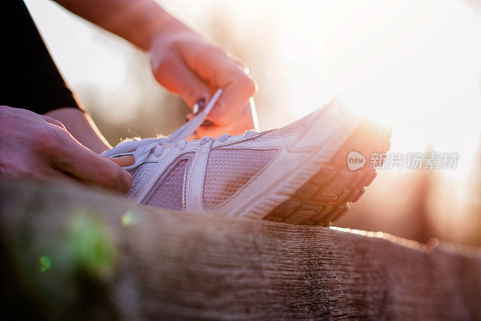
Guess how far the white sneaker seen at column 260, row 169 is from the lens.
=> It's about 27.2 cm away.
